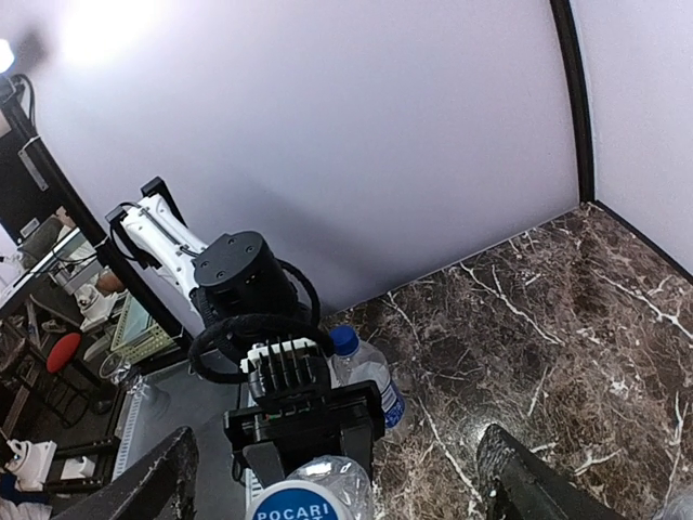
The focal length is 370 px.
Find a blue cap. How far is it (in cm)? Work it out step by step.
Position in the image: (344, 338)
Endpoints: (340, 327), (350, 354)
Span in pixels = sqrt((350 - 340)^2 + (354 - 327)^2) = 29 px
Real span: about 3.1 cm
Depth = focal length * real span / span in pixels = 370 * 3.1 / 29 = 39.6 cm
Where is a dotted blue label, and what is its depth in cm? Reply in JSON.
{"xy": [289, 504], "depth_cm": 8.8}
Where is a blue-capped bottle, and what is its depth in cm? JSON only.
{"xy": [360, 362], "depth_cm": 39.4}
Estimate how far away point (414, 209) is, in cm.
71.1
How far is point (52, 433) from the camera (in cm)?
199.6
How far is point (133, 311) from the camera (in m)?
0.999
